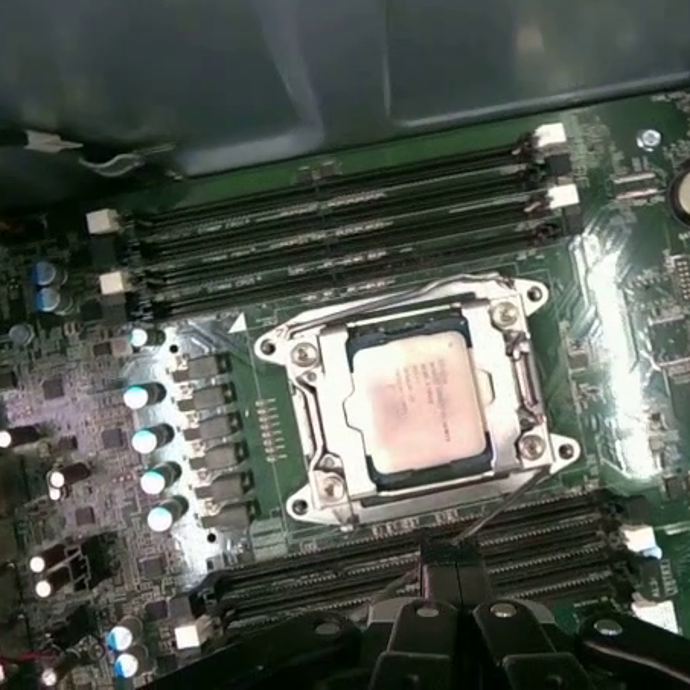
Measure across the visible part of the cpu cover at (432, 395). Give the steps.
Actual size ≈ 8.2 cm
Endpoints: (300, 424), (535, 374)
Apparent size = √((535 - 300)² + (424 - 374)²) = 240 px
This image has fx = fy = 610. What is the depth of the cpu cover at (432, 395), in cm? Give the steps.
Distance = focal length × actual size / apparent size = 610 × 8.2 / 240 = 20.8 cm
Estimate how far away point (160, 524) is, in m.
0.20
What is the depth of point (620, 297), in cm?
21.4
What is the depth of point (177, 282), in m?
0.20
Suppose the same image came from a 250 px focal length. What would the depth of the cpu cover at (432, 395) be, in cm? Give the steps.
Distance = focal length × actual size / apparent size = 250 × 8.2 / 240 = 8.5 cm
